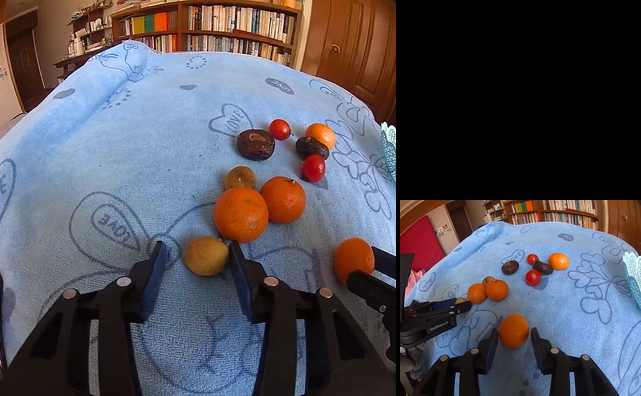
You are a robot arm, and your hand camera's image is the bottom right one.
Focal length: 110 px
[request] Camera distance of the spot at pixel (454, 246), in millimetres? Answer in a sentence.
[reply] Along the camera's viewing axis, the spot at pixel (454, 246) is 2717mm out.
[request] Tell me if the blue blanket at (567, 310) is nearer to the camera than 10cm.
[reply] no
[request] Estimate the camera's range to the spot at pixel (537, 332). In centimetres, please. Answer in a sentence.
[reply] Relative to the camera, the spot at pixel (537, 332) sits at a depth of 10.4cm.
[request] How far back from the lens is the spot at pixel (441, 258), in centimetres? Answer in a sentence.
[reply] The z-distance from the camera to the spot at pixel (441, 258) is 233.1cm.
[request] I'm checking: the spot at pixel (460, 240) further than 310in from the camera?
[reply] no
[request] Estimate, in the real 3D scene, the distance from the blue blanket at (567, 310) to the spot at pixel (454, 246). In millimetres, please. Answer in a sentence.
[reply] Taking depth into account, the blue blanket at (567, 310) and the spot at pixel (454, 246) are 3794mm apart.
